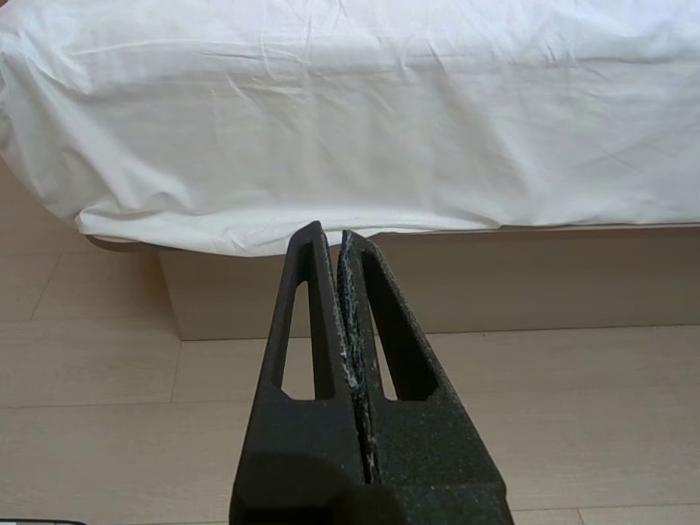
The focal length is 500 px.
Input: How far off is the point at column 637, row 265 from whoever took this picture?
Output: 90.0 cm
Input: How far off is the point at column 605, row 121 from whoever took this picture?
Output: 63.3 cm
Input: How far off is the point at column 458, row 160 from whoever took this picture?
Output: 64.5 cm
